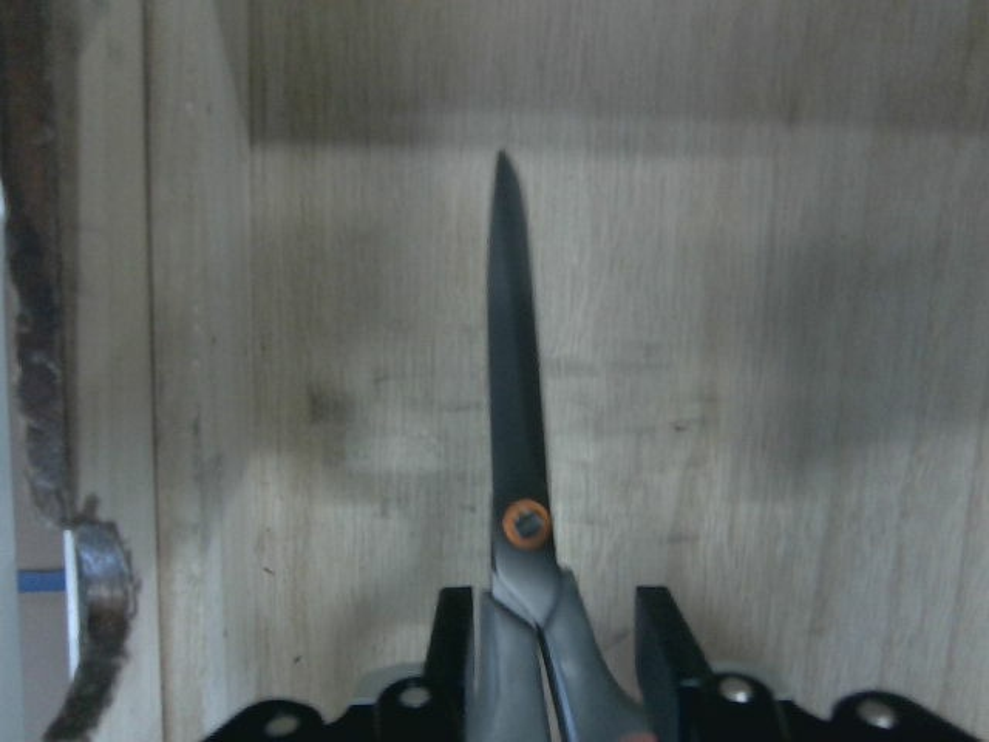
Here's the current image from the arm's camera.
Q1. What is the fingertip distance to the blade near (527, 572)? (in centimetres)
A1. about 2.5 centimetres

